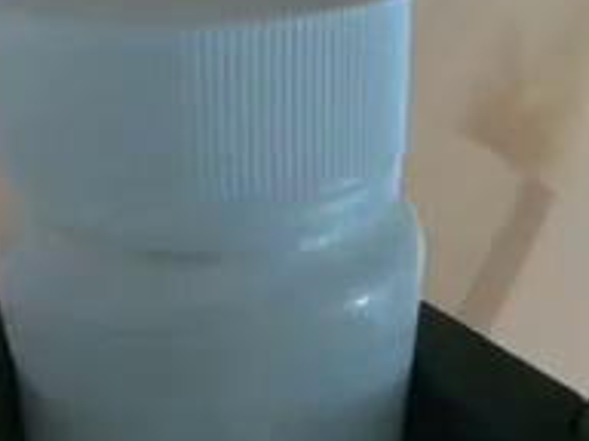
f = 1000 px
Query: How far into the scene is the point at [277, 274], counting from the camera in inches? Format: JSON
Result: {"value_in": 2.9}
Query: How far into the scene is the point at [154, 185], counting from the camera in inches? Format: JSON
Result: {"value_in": 2.8}
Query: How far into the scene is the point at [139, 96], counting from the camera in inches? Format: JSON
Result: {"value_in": 2.7}
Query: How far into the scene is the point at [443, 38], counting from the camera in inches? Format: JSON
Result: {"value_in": 11.3}
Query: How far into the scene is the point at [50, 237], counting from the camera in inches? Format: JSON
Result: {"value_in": 2.9}
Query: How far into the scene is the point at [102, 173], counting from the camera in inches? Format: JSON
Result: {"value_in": 2.8}
